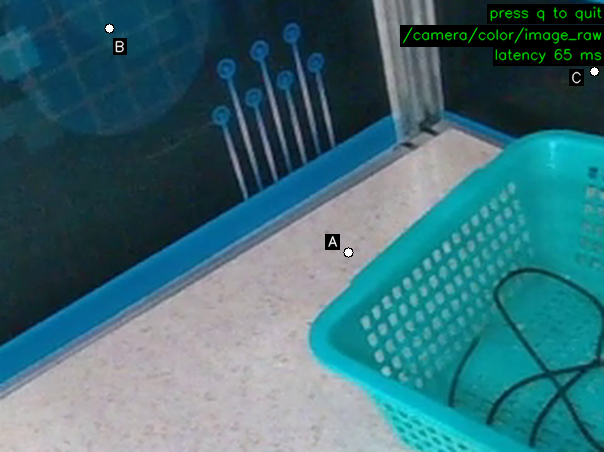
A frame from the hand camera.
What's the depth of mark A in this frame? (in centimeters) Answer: 73.0
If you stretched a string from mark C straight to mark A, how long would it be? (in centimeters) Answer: 24.4
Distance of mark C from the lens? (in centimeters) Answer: 72.3
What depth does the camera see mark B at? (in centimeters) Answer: 69.6
